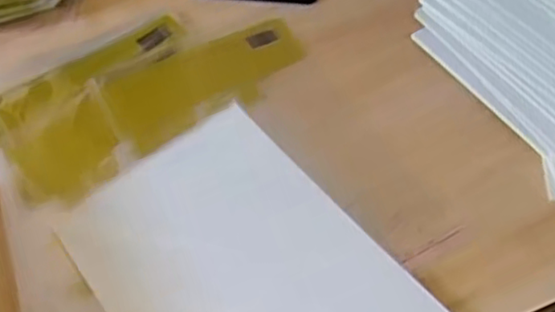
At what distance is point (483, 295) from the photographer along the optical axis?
0.541 metres

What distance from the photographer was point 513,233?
0.577 meters

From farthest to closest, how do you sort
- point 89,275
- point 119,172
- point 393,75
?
point 393,75 > point 119,172 > point 89,275

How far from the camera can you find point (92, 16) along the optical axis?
69.2 cm

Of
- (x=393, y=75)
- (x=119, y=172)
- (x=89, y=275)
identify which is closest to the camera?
(x=89, y=275)

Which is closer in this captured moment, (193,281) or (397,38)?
(193,281)

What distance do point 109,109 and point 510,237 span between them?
15.21 inches

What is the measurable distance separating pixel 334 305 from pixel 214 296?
96mm

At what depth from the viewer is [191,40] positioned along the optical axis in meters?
0.682

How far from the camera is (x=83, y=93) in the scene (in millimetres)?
631

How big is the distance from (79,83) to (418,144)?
0.339 m

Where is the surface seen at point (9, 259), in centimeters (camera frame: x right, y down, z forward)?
(-22.9, 8.9, 53.6)

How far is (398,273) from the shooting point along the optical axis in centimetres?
52.9

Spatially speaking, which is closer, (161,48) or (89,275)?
(89,275)

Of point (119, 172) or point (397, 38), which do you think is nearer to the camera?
point (119, 172)

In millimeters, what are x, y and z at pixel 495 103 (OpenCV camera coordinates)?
(204, -50, 624)

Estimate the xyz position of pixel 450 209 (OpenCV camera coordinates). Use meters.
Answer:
(0.150, 0.046, 0.580)

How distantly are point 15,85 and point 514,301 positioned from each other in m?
0.502

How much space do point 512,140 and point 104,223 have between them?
381mm

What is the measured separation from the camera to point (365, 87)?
0.651 metres

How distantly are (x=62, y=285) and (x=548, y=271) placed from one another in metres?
0.402

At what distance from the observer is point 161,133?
0.619m

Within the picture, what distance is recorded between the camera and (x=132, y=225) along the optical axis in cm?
55.4
